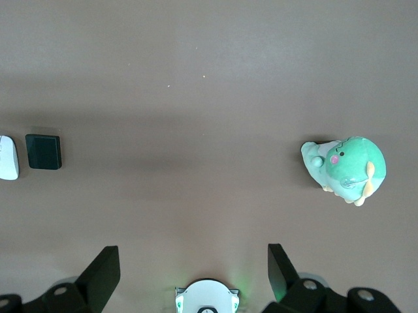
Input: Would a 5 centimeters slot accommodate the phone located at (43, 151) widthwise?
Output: Nope
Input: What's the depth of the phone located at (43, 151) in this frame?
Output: Roughly 59.8 centimeters
